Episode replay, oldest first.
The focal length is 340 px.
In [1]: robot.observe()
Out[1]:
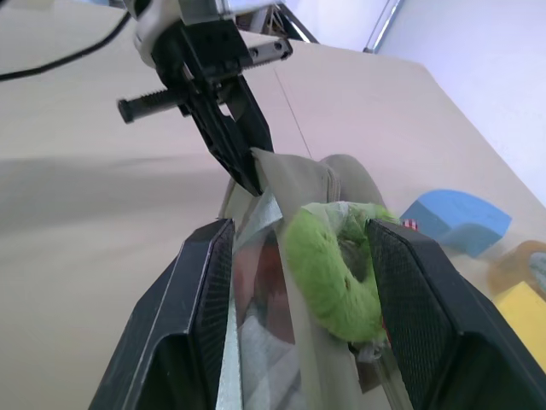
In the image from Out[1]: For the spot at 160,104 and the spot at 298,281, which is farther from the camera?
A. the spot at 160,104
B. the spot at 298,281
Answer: A
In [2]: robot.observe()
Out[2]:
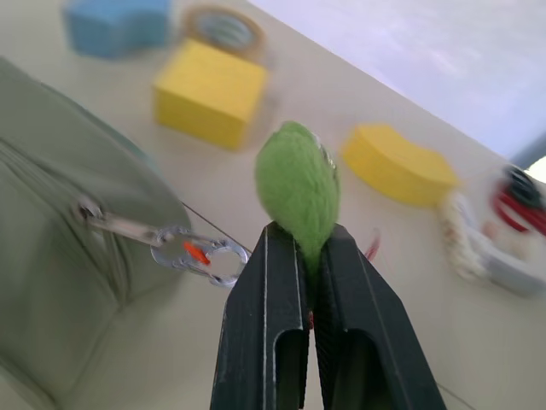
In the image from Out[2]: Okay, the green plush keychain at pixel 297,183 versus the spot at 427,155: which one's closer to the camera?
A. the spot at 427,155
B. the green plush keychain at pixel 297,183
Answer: B
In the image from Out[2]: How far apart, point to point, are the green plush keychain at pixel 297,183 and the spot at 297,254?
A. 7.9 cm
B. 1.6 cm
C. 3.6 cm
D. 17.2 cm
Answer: B
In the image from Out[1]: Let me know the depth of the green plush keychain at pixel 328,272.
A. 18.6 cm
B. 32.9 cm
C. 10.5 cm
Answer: C
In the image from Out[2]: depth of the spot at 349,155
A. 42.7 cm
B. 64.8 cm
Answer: A
